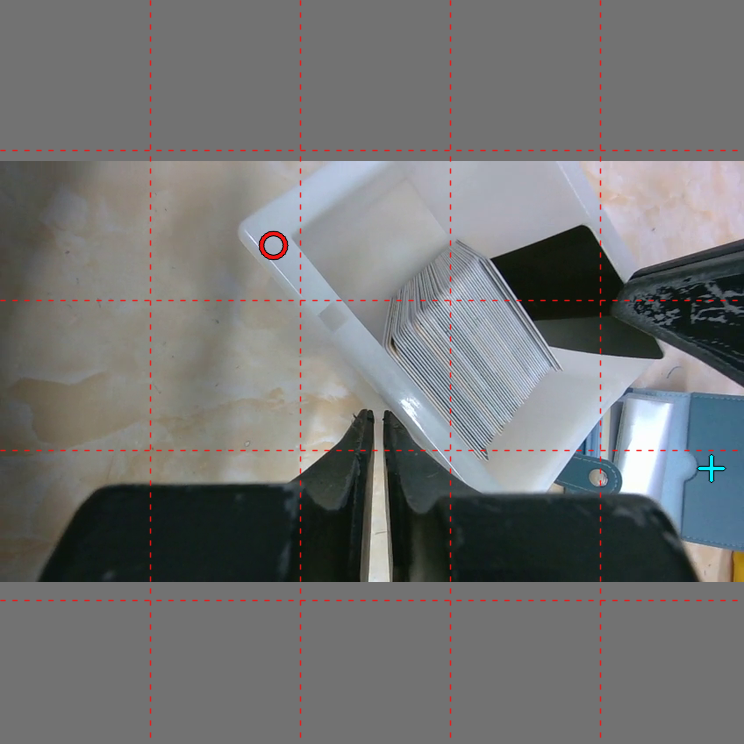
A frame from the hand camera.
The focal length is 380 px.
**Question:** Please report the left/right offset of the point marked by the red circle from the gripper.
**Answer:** Maybe 2.9 cm to the left.

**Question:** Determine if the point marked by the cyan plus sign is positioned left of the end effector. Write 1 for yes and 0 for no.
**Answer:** 0

